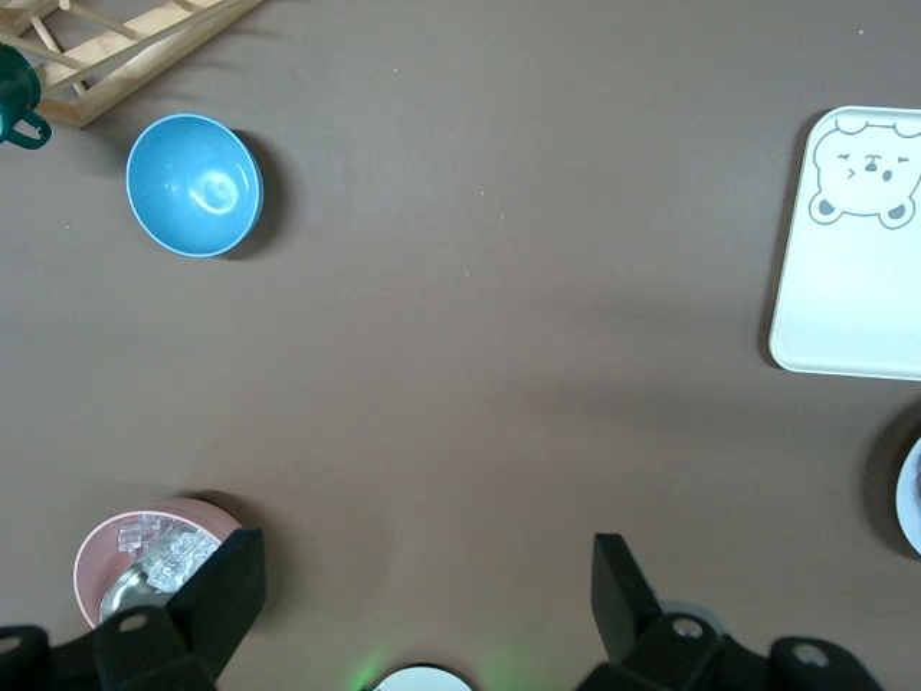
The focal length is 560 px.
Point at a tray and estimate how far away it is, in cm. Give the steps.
Location: (849, 295)
Opposite edges: (844, 107), (844, 375)
Size in pixels = 375 - 107 = 268 px
Actual size ≈ 27.4 cm
Distance = focal length * actual size / size in pixels = 560 * 27.4 / 268 = 57.3 cm
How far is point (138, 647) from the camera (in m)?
0.097
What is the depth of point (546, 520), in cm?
66.0
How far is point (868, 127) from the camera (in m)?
0.546
